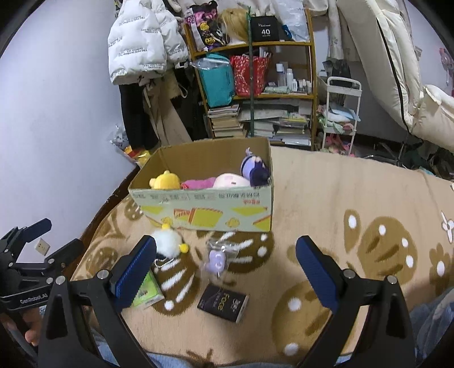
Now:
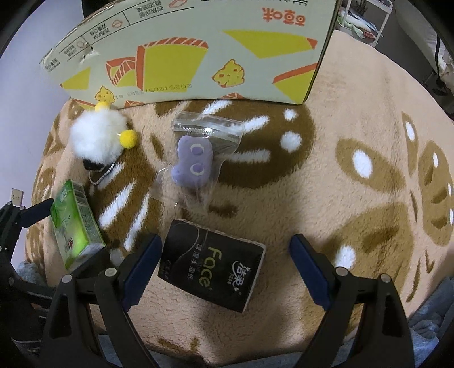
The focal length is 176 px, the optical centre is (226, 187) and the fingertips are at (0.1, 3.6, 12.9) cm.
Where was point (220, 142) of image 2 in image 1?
[229, 253]
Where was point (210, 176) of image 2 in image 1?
[224, 268]
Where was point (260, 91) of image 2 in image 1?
[247, 228]
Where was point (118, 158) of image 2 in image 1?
[177, 256]
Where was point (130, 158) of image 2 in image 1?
[183, 257]
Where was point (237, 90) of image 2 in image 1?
[237, 228]
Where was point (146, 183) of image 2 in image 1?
[192, 270]
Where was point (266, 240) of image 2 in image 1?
[250, 295]
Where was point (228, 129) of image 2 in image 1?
[233, 247]
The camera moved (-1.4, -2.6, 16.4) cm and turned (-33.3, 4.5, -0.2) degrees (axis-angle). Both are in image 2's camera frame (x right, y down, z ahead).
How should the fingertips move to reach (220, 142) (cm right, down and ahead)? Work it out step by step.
In image 1: (229, 253)
Lens distortion: small
Corrected for the turn = (229, 253) rotated by (33.3, -4.5, 0.2) degrees = (215, 147)
Disparity in x = 215 - 220 = -5 px, too small to triangulate
Depth ≈ 13.1 cm
Right of the camera = (x - centre x) * depth / focal length = (220 - 226) * 13.1 / 176 = -0.4 cm
Down from the camera = (y - centre y) * depth / focal length = (142 - 187) * 13.1 / 176 = -3.3 cm
From the fingertips = (right, down, depth) - fingertips = (-0.4, -3.3, 13.1) - (0.1, 3.6, 12.9) = (-0.5, -6.9, 0.2) cm
Between the fingers? no
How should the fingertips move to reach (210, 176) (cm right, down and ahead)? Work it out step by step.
In image 1: (224, 268)
Lens distortion: too large to triangulate
Depth ≈ 12.9 cm
Right of the camera = (x - centre x) * depth / focal length = (210 - 226) * 12.9 / 176 = -1.2 cm
Down from the camera = (y - centre y) * depth / focal length = (176 - 187) * 12.9 / 176 = -0.8 cm
From the fingertips = (right, down, depth) - fingertips = (-1.2, -0.8, 12.9) - (0.1, 3.6, 12.9) = (-1.3, -4.4, 0.0) cm
Between the fingers? no
